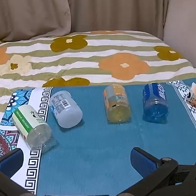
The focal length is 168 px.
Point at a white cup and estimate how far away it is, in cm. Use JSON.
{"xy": [66, 109], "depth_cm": 35.7}
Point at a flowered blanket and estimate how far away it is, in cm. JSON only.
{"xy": [80, 57], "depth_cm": 98.1}
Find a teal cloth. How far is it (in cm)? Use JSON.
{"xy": [90, 158], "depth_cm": 33.7}
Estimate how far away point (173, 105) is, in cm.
41.8
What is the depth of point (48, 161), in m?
0.34
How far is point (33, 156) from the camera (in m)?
0.35
